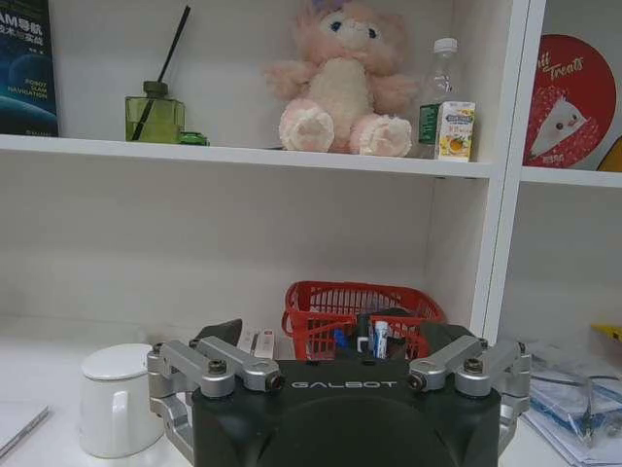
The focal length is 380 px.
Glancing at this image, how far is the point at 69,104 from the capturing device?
676mm

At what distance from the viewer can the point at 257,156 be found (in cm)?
46.0

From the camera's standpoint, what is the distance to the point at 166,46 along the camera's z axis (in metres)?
0.659

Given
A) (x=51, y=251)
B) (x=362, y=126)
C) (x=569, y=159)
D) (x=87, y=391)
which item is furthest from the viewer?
(x=51, y=251)

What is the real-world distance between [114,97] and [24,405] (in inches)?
19.65

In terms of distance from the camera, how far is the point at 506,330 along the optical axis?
2.396 ft

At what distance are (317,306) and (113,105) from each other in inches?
20.23

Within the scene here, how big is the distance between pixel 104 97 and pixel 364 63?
45.9 centimetres

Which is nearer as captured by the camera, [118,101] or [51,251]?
[118,101]

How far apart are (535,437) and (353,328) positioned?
262 mm

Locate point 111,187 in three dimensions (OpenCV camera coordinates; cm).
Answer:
(-37.0, -9.6, 70.1)

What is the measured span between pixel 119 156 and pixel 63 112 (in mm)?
391

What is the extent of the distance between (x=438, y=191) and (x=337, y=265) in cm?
22.2

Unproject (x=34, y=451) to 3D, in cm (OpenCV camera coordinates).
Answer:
(-29.4, 22.4, 40.4)

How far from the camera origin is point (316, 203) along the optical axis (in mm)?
697

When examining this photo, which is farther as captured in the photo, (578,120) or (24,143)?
(578,120)

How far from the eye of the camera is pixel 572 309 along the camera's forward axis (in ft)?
2.372

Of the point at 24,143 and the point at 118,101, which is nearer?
the point at 24,143

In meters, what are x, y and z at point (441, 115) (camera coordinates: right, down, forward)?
(0.166, -0.160, 0.491)

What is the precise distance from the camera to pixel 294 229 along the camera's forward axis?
0.705 metres

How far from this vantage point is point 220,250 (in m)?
0.714

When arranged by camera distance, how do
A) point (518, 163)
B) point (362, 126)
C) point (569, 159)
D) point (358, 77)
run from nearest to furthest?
point (518, 163), point (362, 126), point (358, 77), point (569, 159)

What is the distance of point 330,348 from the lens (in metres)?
0.567
